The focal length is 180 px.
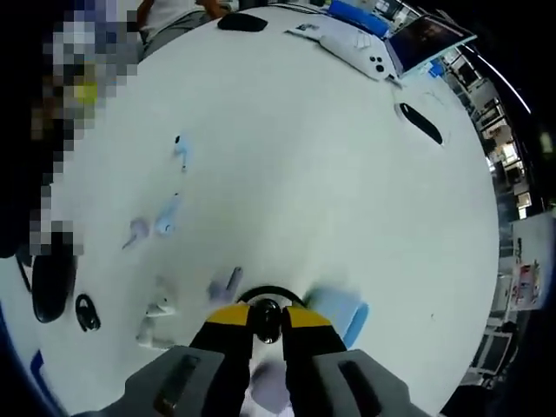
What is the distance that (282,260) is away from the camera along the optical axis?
0.460ft

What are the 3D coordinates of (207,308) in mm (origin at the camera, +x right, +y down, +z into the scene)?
(-50, 69, 125)

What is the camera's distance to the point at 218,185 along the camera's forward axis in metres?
0.143

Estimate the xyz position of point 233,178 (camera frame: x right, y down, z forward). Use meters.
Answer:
(-0.032, -0.034, 0.146)

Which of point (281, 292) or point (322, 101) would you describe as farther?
point (322, 101)

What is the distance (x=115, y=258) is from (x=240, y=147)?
0.153 meters

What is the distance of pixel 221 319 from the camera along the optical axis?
0.085m

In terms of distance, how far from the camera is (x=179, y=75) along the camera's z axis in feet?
0.527

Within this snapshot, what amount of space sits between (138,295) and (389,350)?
265mm

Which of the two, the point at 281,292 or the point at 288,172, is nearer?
the point at 281,292

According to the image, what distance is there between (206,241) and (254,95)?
16.0 centimetres

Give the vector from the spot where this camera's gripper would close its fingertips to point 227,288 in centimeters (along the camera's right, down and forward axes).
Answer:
(-4.5, -0.3, 0.1)

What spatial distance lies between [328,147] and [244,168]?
0.283 ft

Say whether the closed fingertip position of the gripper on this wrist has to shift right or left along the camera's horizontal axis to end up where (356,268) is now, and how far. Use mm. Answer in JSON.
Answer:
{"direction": "right", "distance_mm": 64}

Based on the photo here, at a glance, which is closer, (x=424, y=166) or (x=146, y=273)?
(x=146, y=273)

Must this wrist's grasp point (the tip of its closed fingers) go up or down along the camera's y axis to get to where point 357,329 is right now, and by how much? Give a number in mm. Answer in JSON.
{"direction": "down", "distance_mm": 39}

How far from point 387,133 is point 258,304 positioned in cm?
24.5

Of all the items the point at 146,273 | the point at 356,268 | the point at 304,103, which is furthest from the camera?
the point at 304,103

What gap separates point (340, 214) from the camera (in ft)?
0.505

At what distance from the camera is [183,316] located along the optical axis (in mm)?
120

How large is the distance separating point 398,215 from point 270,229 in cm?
14.1

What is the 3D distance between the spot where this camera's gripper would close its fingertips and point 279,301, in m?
0.009

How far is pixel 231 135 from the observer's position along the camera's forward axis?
0.153 m

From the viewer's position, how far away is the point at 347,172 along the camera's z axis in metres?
0.163

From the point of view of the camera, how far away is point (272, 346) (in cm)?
12.6

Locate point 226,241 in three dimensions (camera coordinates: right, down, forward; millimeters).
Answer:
(-35, 16, 136)

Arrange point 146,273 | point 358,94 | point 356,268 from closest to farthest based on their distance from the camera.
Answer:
1. point 146,273
2. point 356,268
3. point 358,94
